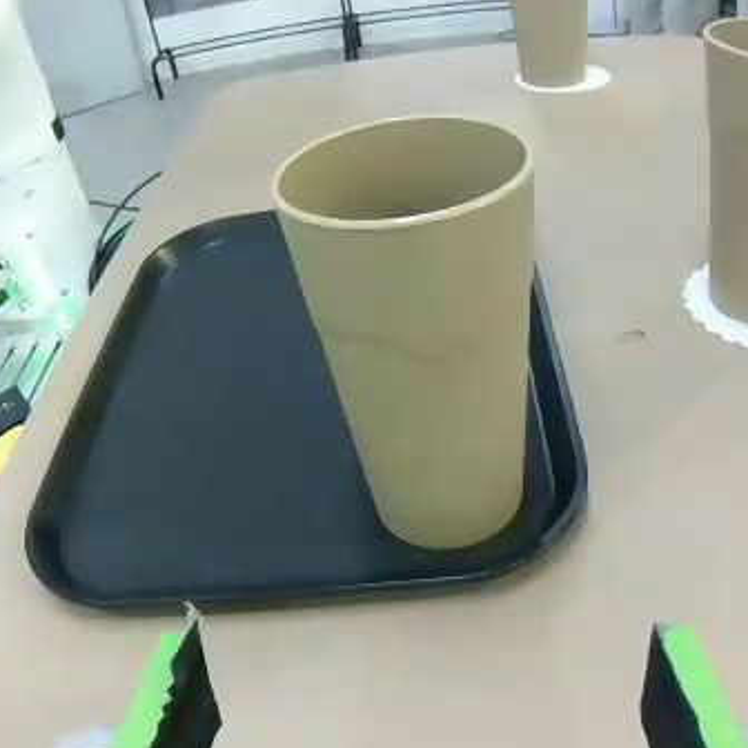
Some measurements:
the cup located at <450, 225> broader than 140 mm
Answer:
no
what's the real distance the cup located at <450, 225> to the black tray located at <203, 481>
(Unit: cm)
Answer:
roughly 21.3 cm
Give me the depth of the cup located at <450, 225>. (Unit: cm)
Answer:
roughly 22.2 cm
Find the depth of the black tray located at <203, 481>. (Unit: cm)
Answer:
roughly 38.3 cm
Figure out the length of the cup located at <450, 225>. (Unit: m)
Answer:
roughly 0.168 m
